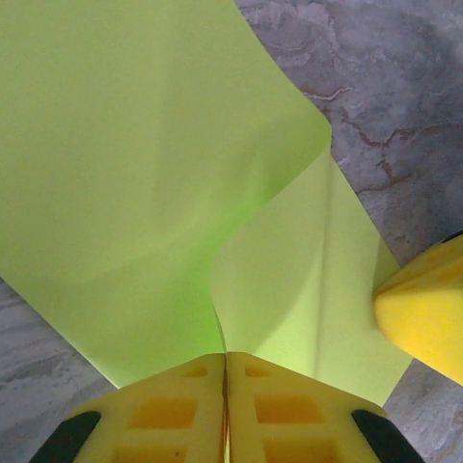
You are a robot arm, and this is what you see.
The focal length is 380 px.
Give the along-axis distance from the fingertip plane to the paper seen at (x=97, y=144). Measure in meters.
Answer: Close to 0.024m.
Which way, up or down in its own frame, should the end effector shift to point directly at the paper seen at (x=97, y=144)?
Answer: The gripper should go up.
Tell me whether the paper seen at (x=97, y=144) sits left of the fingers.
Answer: Yes.
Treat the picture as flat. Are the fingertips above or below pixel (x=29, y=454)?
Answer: The fingertips appear above pixel (x=29, y=454) in the picture.
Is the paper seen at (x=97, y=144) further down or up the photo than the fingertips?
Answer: The paper seen at (x=97, y=144) is further up in the photo.
